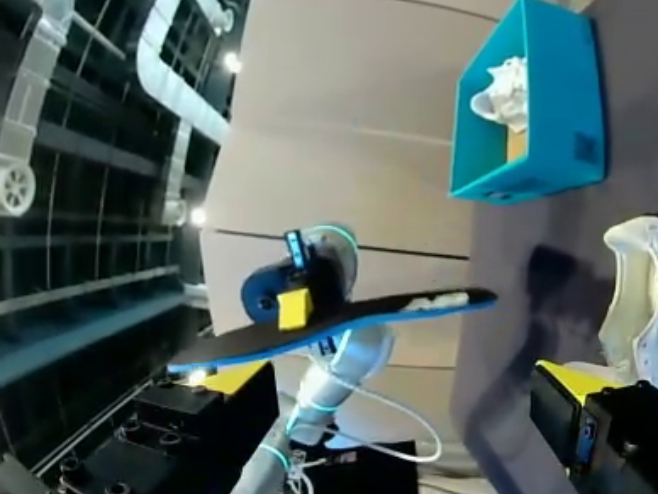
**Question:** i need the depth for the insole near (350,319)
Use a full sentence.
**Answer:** The estimated depth of the insole near (350,319) from the camera is 25 cm.

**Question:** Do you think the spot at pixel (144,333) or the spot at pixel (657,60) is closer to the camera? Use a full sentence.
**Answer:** Between the spot at pixel (144,333) and the spot at pixel (657,60), the one that comes first in depth is the spot at pixel (657,60).

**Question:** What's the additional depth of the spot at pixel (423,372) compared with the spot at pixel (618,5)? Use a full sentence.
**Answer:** Behind the spot at pixel (618,5), at a greater camera distance, sits the spot at pixel (423,372), by 177 cm.

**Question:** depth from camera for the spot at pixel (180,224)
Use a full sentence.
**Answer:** The camera sees the spot at pixel (180,224) at a depth of 659 cm.

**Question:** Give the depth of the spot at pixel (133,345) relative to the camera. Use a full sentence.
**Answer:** Seen from the camera, the spot at pixel (133,345) lies at a depth of 568 cm.

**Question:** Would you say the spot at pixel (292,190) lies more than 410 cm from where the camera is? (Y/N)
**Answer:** N.

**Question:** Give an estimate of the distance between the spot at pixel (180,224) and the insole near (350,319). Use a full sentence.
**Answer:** The straight-line distance between the spot at pixel (180,224) and the insole near (350,319) is 701 cm.

